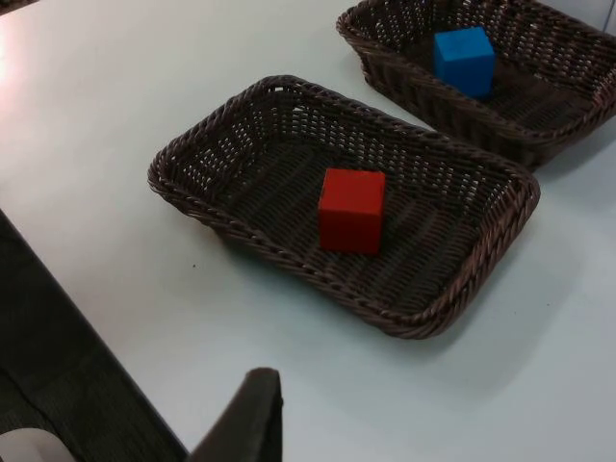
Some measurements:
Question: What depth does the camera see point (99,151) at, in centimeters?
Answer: 62.2 centimeters

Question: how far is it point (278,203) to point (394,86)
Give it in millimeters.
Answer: 191 millimeters

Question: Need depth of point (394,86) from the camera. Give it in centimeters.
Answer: 61.7 centimeters

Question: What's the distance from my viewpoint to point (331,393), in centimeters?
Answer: 42.4 centimeters

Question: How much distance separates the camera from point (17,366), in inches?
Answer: 50.9 inches

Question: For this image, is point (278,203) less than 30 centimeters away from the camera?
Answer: no

